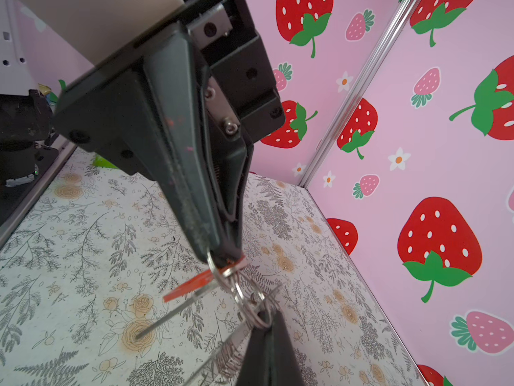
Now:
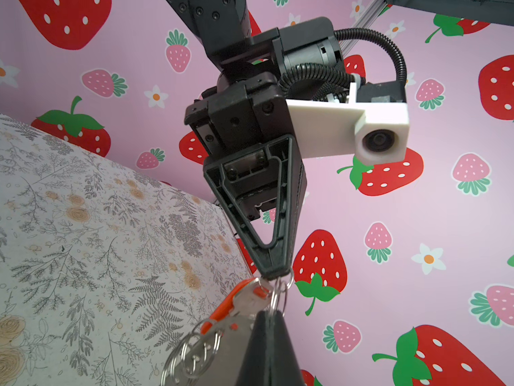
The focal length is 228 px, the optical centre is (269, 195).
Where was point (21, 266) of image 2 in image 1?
[147, 254]
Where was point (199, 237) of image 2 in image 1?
[287, 220]
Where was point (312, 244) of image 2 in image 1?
[422, 217]
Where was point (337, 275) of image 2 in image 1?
[466, 253]
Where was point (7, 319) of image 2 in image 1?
[141, 297]
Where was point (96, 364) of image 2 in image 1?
[208, 339]
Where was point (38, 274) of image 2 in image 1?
[158, 261]
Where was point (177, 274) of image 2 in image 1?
[269, 257]
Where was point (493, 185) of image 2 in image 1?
out of view
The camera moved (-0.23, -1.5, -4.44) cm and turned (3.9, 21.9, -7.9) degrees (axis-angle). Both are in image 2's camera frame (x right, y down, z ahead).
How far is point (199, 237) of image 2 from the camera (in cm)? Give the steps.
Match in image 1: (287, 220)
Lens distortion: small
With the camera's turn undone = (287, 220) rotated by (-3.9, -21.9, 7.9) degrees = (193, 234)
Shift in x = 193 − 199 = -6 px, too small to triangulate
Depth by eye ≈ 68.5 cm
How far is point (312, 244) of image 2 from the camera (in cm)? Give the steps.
Match in image 1: (422, 217)
Lens distortion: small
With the camera's turn undone = (422, 217) rotated by (-3.9, -21.9, 7.9) degrees = (314, 241)
Shift in y = 241 − 244 = -3 px, too small to triangulate
Depth by eye ≈ 69.5 cm
